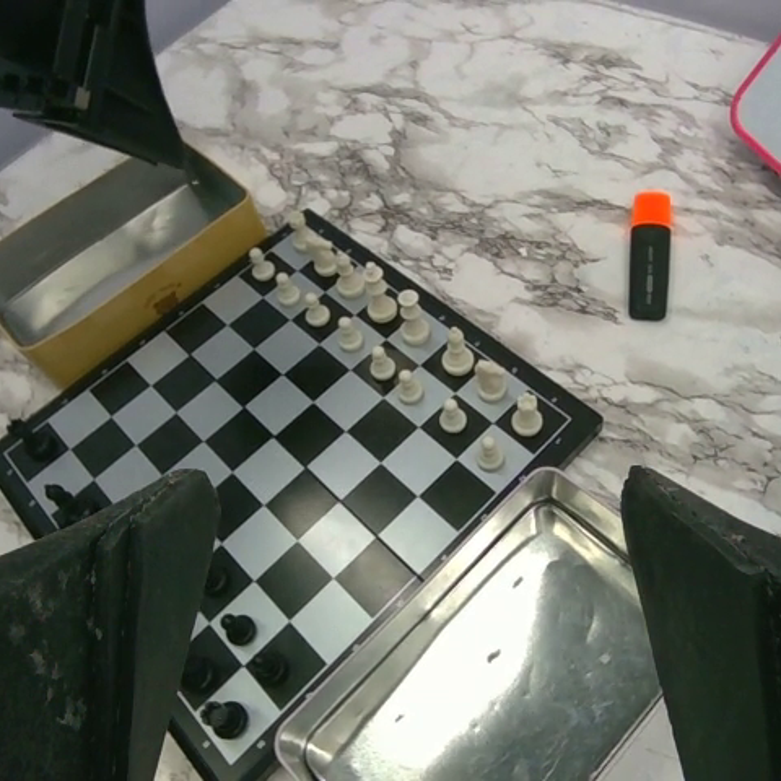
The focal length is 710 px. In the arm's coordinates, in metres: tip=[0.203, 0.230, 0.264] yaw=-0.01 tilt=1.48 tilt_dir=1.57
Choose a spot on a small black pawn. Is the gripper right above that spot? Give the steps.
Small black pawn: pixel (236, 625)
Spot straight below the gripper: (485, 710)
Offset right in the image ≈ -0.123 m
Offset up in the image ≈ 0.038 m
Image right, in the arm's axes = (cos(yaw), sin(yaw)) = (cos(-0.01), sin(-0.01)) = (1.000, -0.010)
Image up, in the arm's axes = (-sin(yaw), cos(yaw)) = (0.010, 1.000)
Move = offset right · image right + offset up · image up = -0.123 · (1.000, -0.010) + 0.038 · (0.010, 1.000) = (-0.123, 0.039) m
Target = tip + move = (0.203, 0.230) + (-0.123, 0.039) = (0.080, 0.269) m
Length of the move = √((-0.123)² + 0.039²) = 0.129 m
Lined up (within 0.02 m)? 0.129 ≥ 0.02, so no
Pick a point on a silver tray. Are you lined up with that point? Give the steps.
Silver tray: pixel (495, 687)
Spot straight below the gripper: (485, 710)
Offset right in the image ≈ 0.006 m
Offset up in the image ≈ 0.011 m
Image right, in the arm's axes = (cos(yaw), sin(yaw)) = (cos(-0.01), sin(-0.01)) = (1.000, -0.010)
Image up, in the arm's axes = (-sin(yaw), cos(yaw)) = (0.010, 1.000)
Move = offset right · image right + offset up · image up = 0.006 · (1.000, -0.010) + 0.011 · (0.010, 1.000) = (0.006, 0.011) m
Target = tip + move = (0.203, 0.230) + (0.006, 0.011) = (0.209, 0.241) m
Length of the move = √(0.006² + 0.011²) = 0.013 m
Lined up (within 0.02 m)? 0.013 < 0.02, so yes
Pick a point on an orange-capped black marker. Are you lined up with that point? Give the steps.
Orange-capped black marker: pixel (650, 243)
Spot straight below the gripper: (485, 710)
Offset right in the image ≈ 0.125 m
Offset up in the image ≈ 0.288 m
Image right, in the arm's axes = (cos(yaw), sin(yaw)) = (cos(-0.01), sin(-0.01)) = (1.000, -0.010)
Image up, in the arm's axes = (-sin(yaw), cos(yaw)) = (0.010, 1.000)
Move = offset right · image right + offset up · image up = 0.125 · (1.000, -0.010) + 0.288 · (0.010, 1.000) = (0.128, 0.287) m
Target = tip + move = (0.203, 0.230) + (0.128, 0.287) = (0.331, 0.517) m
Length of the move = √(0.128² + 0.287²) = 0.314 m
Lined up (within 0.02 m)? 0.314 ≥ 0.02, so no
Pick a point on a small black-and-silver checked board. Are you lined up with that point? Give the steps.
Small black-and-silver checked board: pixel (231, 397)
Spot straight below the gripper: (485, 710)
Offset right in the image ≈ -0.154 m
Offset up in the image ≈ 0.185 m
Image right, in the arm's axes = (cos(yaw), sin(yaw)) = (cos(-0.01), sin(-0.01)) = (1.000, -0.010)
Image up, in the arm's axes = (-sin(yaw), cos(yaw)) = (0.010, 1.000)
Move = offset right · image right + offset up · image up = -0.154 · (1.000, -0.010) + 0.185 · (0.010, 1.000) = (-0.152, 0.187) m
Target = tip + move = (0.203, 0.230) + (-0.152, 0.187) = (0.051, 0.417) m
Length of the move = √((-0.152)² + 0.187²) = 0.241 m
Lined up (within 0.02 m)? 0.241 ≥ 0.02, so no
